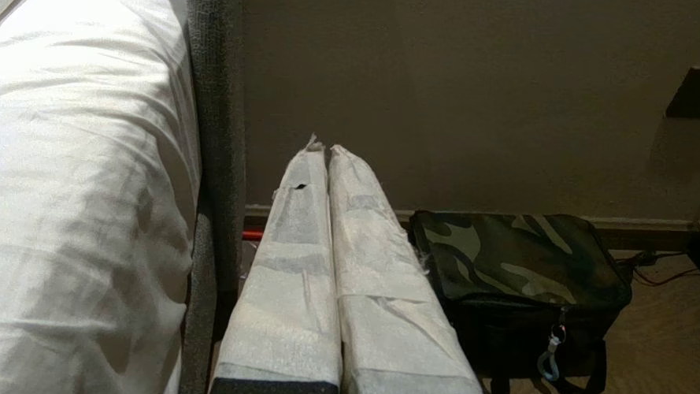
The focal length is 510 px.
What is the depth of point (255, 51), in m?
0.821
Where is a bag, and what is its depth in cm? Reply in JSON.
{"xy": [533, 291], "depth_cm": 75.3}
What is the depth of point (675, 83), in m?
0.831
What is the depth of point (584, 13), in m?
0.766
